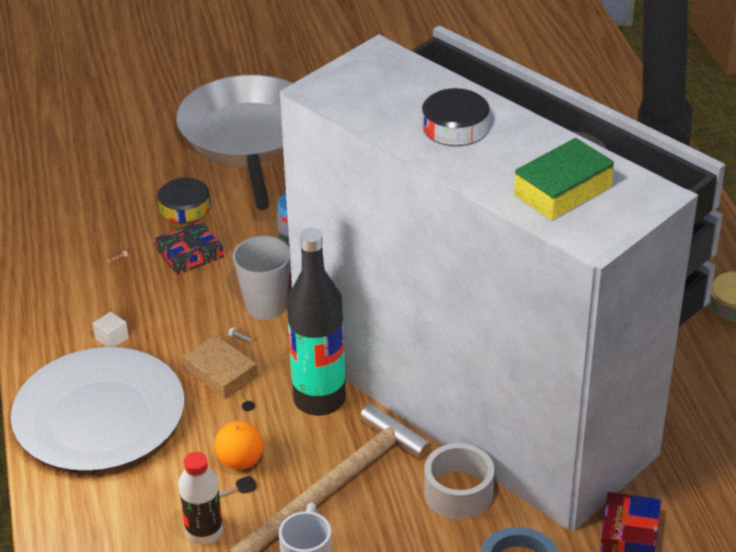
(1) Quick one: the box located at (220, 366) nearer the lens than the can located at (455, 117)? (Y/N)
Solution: N
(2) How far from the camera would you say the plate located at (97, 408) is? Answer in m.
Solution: 2.30
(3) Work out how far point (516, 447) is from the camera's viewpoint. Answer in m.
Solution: 2.11
